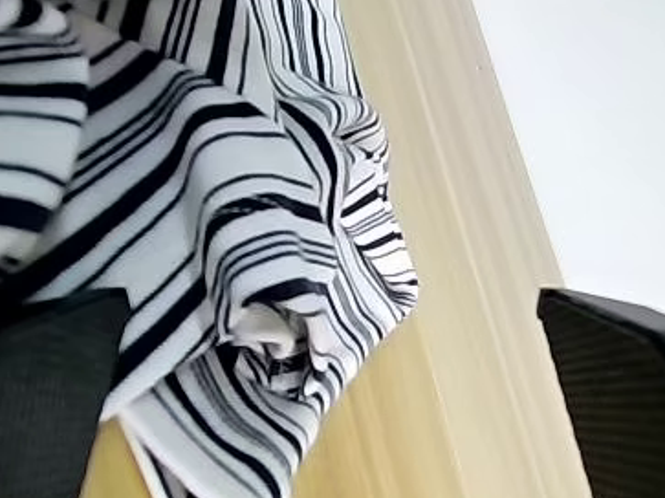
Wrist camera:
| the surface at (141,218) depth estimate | 112 mm |
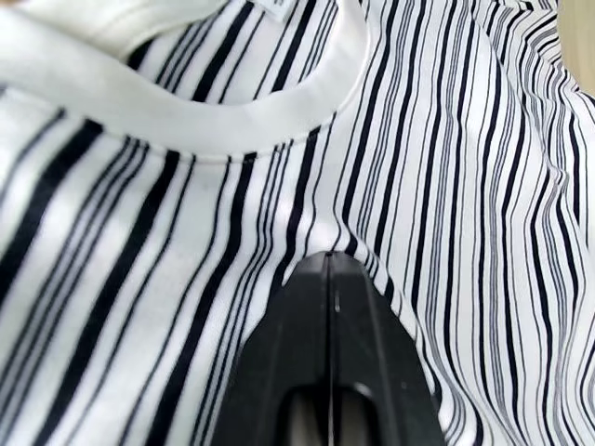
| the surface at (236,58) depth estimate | 102 mm |
